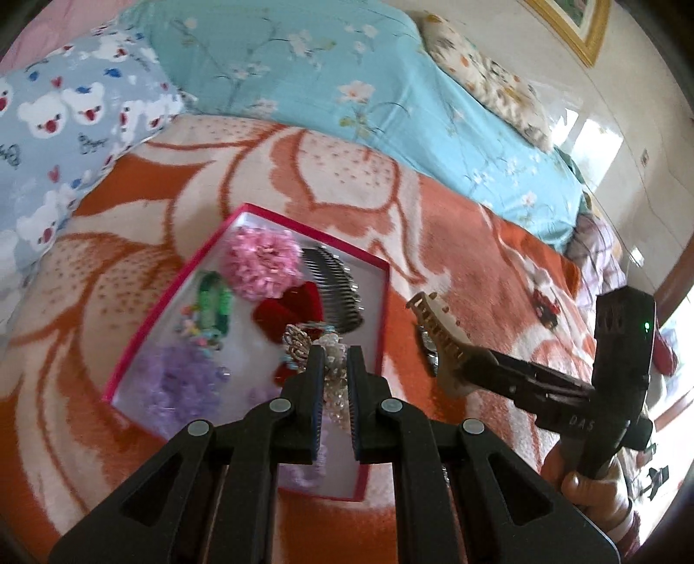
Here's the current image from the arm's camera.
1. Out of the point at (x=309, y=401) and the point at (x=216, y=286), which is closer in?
the point at (x=309, y=401)
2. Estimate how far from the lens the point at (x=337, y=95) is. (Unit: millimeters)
411 mm
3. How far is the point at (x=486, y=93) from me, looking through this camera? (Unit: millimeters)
418 mm
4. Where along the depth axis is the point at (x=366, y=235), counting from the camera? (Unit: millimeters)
412 mm
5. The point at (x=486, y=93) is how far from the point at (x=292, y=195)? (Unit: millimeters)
507 mm
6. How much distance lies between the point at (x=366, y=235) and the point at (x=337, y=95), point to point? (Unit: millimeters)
281 mm
